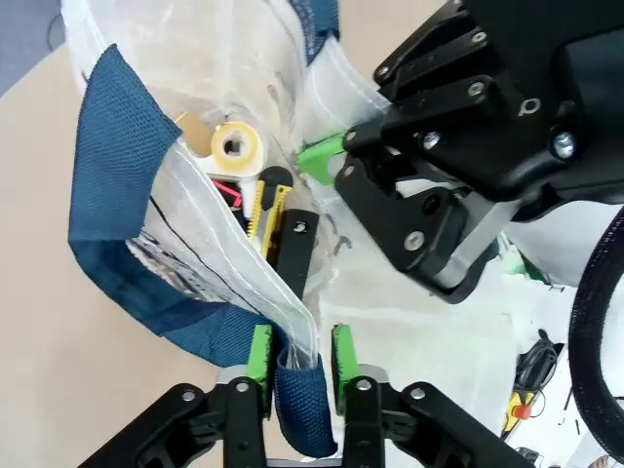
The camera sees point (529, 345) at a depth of 65.1 centimeters.
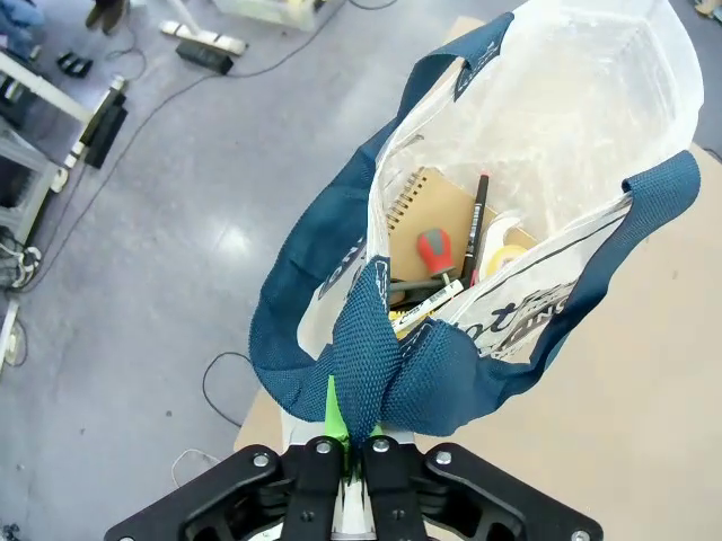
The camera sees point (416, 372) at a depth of 12.4 centimeters.
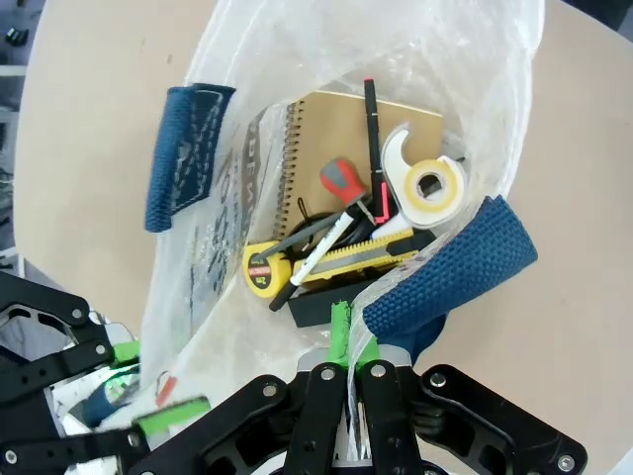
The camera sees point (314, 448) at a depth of 7.9 centimeters.
